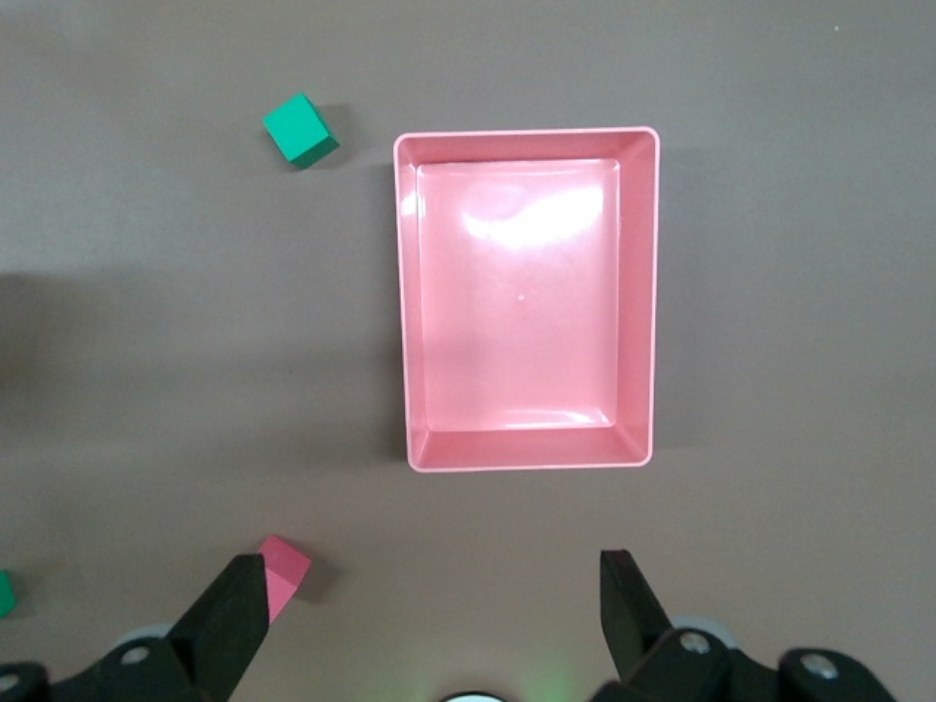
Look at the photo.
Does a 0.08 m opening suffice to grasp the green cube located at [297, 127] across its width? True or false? True.
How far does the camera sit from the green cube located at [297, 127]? Around 0.555 m.
